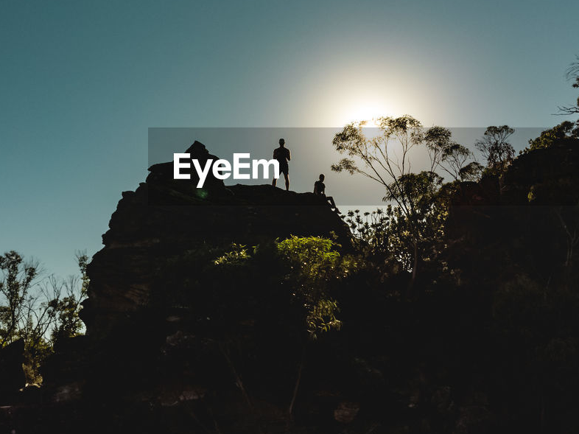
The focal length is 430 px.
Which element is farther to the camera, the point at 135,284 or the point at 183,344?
the point at 135,284

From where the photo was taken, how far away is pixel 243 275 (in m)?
17.3

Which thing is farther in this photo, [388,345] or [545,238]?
[545,238]

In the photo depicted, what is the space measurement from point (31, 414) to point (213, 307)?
12.0 meters

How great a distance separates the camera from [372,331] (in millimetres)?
23014

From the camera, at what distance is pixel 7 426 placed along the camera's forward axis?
21463 mm

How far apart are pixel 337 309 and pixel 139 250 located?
1276cm

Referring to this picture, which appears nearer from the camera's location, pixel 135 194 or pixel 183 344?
pixel 183 344

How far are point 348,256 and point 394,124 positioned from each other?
1024 cm

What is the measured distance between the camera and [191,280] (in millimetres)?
17437

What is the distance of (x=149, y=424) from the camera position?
2129 cm

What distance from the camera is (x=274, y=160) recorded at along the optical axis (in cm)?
2790

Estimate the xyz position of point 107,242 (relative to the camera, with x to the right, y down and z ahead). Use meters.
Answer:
(-11.40, 1.51, 27.20)

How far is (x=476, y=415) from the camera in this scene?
20.1m

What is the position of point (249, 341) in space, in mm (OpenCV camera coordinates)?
(-1733, 5227, 19101)

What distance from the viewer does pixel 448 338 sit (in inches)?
939

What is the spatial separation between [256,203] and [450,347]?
46.1 feet

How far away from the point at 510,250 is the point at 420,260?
7073mm

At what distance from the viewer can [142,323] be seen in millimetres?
22403

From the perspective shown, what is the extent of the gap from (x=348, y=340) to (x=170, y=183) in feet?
49.3

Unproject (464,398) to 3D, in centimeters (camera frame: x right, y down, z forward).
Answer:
(810, 827, 2102)
